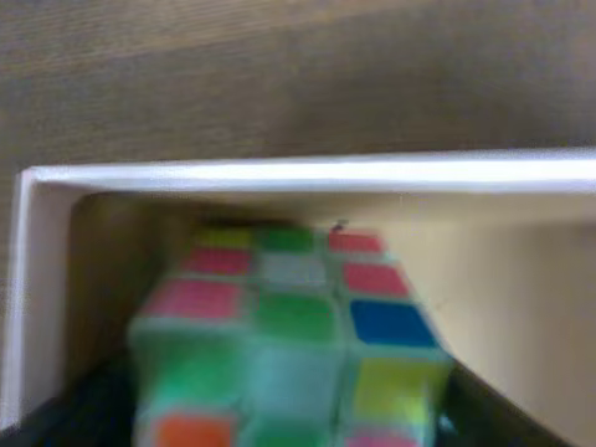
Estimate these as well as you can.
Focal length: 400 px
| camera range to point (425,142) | 164 millimeters. |
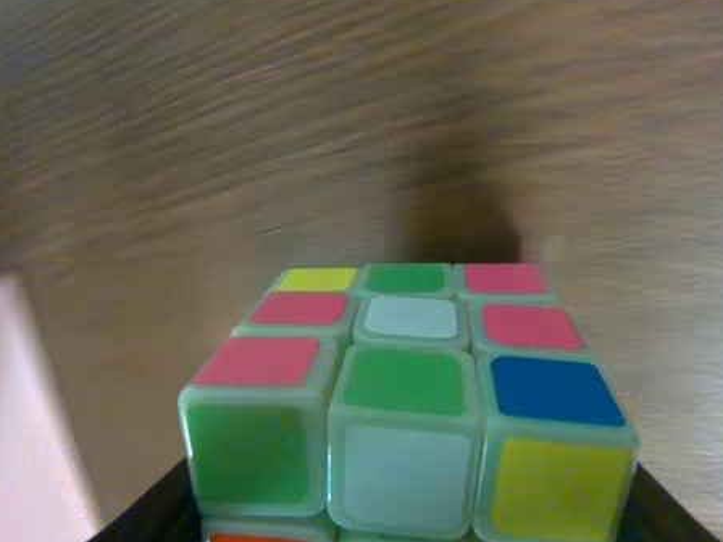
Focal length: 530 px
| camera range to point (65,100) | 172 millimeters. |
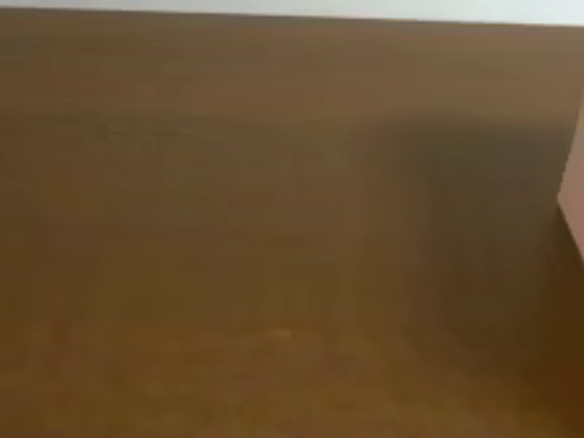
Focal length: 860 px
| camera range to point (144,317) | 355 millimeters. |
